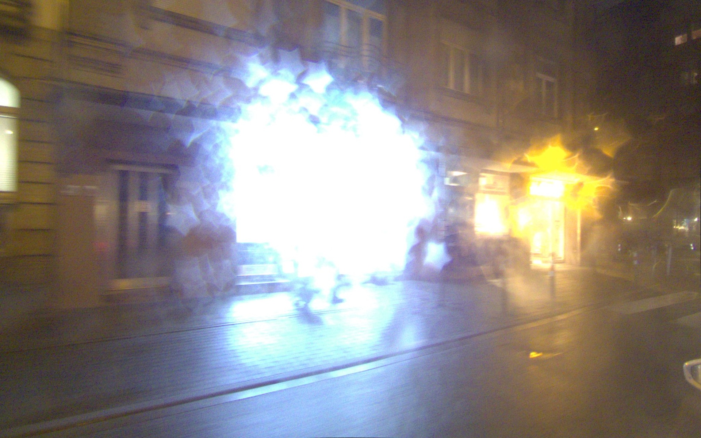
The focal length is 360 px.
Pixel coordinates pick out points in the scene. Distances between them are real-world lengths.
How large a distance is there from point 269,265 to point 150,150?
3347 millimetres

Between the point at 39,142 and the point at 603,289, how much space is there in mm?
11102

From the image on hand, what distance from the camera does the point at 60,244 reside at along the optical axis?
573 cm

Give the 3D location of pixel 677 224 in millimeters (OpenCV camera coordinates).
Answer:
(27653, 207, 30680)

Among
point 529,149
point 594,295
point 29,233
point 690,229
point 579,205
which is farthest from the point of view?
point 690,229

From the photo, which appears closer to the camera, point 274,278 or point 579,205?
point 274,278

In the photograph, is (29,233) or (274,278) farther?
(274,278)

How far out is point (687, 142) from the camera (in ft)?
91.3

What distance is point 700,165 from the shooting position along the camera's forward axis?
27.2 m

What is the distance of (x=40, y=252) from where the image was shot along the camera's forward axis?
5681 millimetres

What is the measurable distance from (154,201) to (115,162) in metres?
0.88

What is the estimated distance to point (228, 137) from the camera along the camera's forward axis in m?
6.97

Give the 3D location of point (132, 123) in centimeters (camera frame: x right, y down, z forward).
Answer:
(-380, -162, 619)

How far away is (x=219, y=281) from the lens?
683 cm

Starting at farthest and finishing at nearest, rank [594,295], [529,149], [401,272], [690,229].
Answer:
1. [690,229]
2. [529,149]
3. [401,272]
4. [594,295]

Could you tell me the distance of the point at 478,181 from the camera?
10.5 metres

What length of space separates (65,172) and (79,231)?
0.94 m

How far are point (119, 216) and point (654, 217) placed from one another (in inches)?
1460

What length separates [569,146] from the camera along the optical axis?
42.9ft

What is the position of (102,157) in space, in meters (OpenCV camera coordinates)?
(-4.24, -1.05, 6.09)

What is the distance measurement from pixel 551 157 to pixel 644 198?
25000mm

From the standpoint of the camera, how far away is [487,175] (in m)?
11.7

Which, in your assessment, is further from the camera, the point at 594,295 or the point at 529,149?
the point at 529,149
